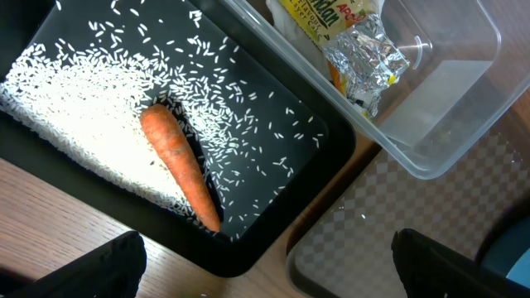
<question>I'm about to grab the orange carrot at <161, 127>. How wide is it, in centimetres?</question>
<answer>2.4 cm</answer>
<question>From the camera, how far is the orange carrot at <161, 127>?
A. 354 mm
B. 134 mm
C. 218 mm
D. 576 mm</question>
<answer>C</answer>
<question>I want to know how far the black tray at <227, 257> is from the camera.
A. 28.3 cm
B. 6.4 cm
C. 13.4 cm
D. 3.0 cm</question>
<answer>A</answer>
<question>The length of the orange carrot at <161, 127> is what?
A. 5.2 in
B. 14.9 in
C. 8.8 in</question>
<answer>A</answer>
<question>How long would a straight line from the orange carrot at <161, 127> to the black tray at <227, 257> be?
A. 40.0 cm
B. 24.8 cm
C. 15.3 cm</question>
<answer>C</answer>
